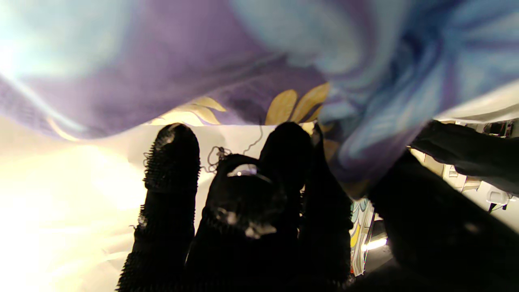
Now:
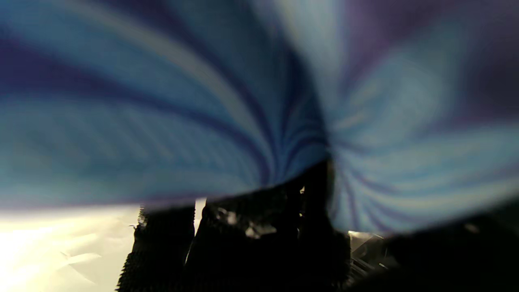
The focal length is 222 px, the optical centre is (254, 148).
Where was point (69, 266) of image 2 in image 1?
[108, 262]
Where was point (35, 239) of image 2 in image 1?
[82, 235]
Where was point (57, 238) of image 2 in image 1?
[100, 236]
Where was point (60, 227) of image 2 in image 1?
[104, 226]
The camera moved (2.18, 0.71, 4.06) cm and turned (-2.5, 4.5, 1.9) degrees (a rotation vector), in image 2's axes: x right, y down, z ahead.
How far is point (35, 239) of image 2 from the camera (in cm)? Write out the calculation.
Match in image 1: (82, 235)
Lens distortion: too large to triangulate
Depth ≈ 47.2 cm
